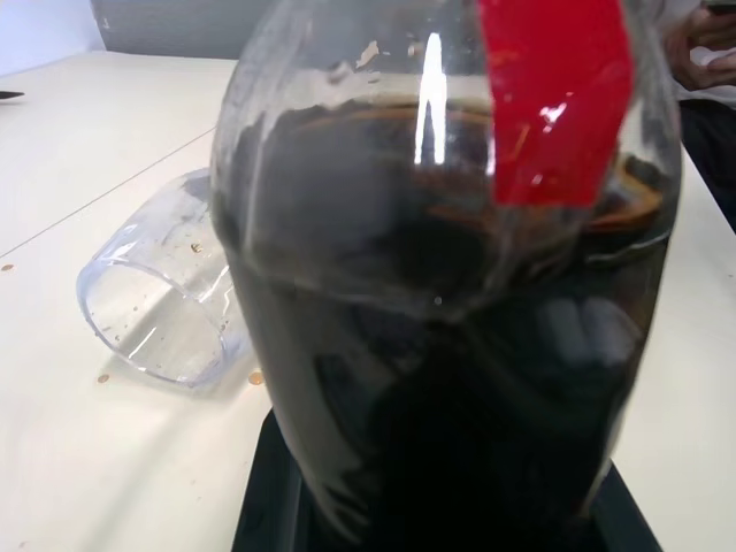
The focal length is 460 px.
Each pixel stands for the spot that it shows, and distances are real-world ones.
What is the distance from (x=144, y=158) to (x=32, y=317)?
0.637ft

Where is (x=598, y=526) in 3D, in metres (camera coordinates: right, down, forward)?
(0.030, 0.033, 0.058)

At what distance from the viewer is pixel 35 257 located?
0.257 metres

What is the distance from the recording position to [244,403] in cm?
17.5

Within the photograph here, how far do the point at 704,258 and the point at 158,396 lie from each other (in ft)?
0.929

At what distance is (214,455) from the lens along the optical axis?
0.157m

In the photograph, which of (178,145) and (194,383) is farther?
(178,145)

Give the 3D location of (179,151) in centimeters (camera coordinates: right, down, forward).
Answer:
(-15.6, -10.6, 37.6)

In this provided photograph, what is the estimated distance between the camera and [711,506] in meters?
0.141

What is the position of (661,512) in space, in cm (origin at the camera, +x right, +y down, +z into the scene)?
(9.3, 7.4, 14.0)

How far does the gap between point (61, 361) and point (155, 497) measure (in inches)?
3.39

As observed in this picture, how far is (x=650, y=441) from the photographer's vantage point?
0.159 meters

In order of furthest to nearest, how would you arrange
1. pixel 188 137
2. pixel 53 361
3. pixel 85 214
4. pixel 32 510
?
pixel 188 137 > pixel 85 214 > pixel 53 361 > pixel 32 510

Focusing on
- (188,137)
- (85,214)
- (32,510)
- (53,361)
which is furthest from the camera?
(188,137)

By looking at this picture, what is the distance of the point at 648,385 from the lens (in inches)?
7.02

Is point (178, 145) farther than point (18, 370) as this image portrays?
Yes

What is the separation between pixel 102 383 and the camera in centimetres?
18.2

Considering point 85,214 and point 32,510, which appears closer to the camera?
point 32,510

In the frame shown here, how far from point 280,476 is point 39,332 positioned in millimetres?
200

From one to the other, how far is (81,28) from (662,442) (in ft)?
2.848

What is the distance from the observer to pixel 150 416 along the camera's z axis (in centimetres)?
16.9

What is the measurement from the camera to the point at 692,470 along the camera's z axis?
150mm

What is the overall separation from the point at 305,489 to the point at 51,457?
14.3 centimetres
